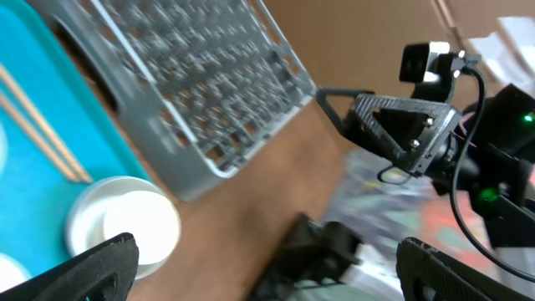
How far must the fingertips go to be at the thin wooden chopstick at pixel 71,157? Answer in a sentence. The separation between the fingertips and the thin wooden chopstick at pixel 71,157 measures 344 mm.
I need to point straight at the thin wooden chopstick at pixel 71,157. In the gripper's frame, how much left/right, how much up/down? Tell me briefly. The gripper should go 246 mm left and 83 mm down.
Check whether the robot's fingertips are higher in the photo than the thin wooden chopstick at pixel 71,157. No.
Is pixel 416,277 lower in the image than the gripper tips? Yes.
